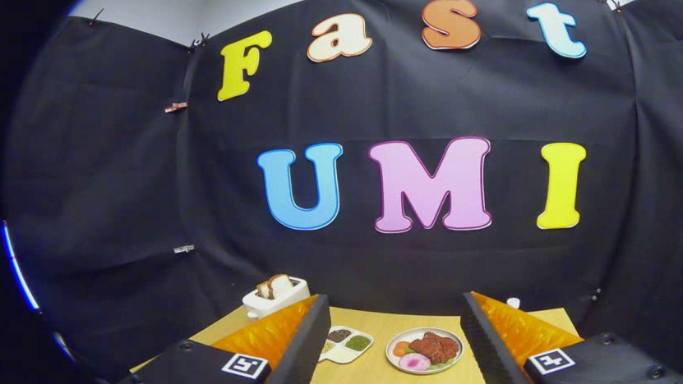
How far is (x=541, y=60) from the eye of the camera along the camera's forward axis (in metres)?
0.587

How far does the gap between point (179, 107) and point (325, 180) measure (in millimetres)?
887

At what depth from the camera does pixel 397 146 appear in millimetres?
782

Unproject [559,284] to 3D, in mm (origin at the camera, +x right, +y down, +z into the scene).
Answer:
(727, 377, 648)

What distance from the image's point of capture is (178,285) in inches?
40.35

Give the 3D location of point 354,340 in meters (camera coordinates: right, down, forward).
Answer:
(0.015, 0.491, 0.667)

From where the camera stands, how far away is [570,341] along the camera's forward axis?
0.061 metres

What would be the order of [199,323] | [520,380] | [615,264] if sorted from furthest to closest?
[199,323], [615,264], [520,380]

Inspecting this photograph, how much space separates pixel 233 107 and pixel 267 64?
0.243 m

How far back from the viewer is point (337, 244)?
35.50 inches

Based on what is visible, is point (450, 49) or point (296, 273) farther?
point (296, 273)

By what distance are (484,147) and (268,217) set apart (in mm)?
797

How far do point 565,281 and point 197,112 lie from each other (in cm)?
170.3

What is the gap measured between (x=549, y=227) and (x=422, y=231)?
415mm

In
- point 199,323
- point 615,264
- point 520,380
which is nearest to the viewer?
point 520,380

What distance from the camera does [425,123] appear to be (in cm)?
74.5

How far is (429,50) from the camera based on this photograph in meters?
0.717

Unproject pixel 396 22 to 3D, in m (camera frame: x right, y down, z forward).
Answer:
(0.152, -0.673, 0.741)

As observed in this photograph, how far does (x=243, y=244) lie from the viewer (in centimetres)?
106.6

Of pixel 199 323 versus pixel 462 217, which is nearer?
pixel 462 217

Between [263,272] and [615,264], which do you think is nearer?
[615,264]

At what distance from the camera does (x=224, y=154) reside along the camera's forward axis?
3.407ft

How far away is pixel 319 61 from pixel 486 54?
567 millimetres
